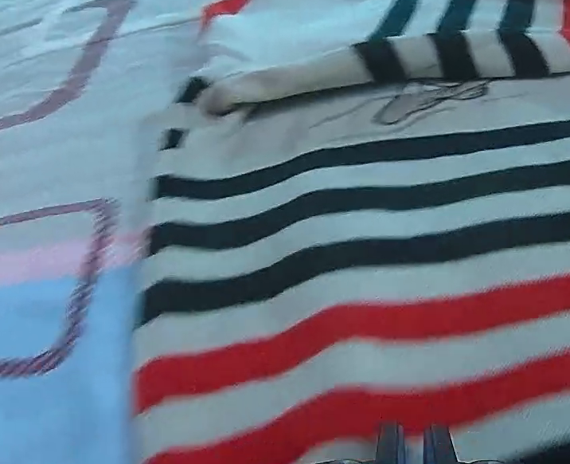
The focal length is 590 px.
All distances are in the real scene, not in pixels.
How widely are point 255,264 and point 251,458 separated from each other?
8.5 centimetres

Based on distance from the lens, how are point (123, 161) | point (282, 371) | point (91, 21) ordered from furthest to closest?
1. point (91, 21)
2. point (123, 161)
3. point (282, 371)

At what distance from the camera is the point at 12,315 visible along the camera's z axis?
25.6cm

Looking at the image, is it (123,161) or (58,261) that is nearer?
(58,261)

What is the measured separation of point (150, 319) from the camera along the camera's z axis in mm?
227

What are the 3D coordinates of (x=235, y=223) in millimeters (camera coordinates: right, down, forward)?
(-22, -4, 259)

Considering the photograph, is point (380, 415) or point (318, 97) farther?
point (318, 97)

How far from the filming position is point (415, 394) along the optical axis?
0.175m

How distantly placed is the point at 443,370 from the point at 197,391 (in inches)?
3.24

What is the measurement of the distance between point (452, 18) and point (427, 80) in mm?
53

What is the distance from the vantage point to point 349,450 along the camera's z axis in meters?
0.165

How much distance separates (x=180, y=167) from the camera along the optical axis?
0.298 m

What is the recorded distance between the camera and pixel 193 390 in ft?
0.645

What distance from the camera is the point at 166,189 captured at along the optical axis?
0.287 metres

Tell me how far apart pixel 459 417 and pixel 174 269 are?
13.0cm

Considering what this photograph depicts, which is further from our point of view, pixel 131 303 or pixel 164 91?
pixel 164 91

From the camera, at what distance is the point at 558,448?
0.152 meters

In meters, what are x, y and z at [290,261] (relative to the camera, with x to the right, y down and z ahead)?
(0.002, 0.012, 0.233)

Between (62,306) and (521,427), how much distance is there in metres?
0.195

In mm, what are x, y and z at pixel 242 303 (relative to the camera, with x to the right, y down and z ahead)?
(-16, 26, 222)

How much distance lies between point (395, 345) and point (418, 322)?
0.013m

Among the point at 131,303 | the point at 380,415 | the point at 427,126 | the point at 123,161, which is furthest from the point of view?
the point at 123,161

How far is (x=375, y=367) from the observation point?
18.6cm
